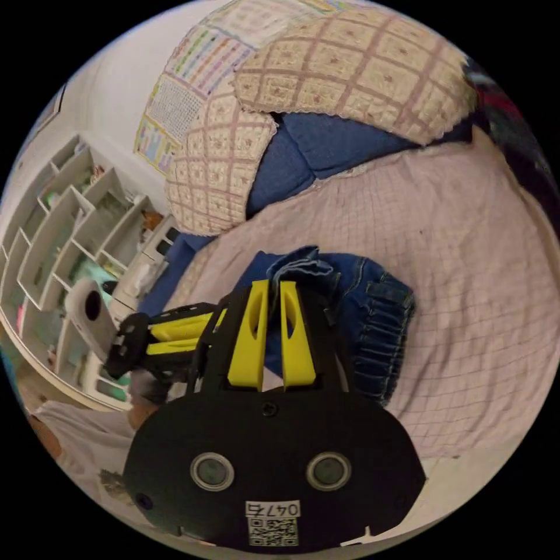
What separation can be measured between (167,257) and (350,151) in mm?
1436

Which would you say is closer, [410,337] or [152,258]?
[410,337]

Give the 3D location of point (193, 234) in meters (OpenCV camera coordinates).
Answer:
(-0.634, -0.359, 1.052)

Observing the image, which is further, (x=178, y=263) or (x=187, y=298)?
(x=178, y=263)

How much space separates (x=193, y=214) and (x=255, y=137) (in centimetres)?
66.5

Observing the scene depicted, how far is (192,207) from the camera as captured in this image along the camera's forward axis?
907 millimetres

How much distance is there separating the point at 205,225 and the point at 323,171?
758mm

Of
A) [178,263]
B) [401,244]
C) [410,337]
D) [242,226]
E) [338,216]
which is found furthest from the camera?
[178,263]

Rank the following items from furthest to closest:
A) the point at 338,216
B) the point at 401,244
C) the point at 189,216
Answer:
the point at 189,216
the point at 338,216
the point at 401,244

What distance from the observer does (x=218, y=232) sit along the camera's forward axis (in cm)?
94.2

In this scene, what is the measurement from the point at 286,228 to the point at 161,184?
1.76 metres

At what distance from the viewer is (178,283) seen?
3.950 feet

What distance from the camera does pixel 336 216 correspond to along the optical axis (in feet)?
1.26

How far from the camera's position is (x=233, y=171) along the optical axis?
622 mm

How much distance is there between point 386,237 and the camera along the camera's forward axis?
26.6 cm

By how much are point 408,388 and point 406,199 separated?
358 mm

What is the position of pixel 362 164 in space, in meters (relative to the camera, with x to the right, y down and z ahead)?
(0.289, -0.420, 0.444)

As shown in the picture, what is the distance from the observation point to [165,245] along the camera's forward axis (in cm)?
147.4

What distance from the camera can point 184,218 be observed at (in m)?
1.02

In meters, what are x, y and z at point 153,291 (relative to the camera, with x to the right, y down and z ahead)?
(-1.010, 0.064, 1.057)

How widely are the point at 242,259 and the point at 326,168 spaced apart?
0.48m

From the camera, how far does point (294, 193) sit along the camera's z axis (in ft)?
2.10

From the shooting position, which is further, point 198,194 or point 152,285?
point 152,285
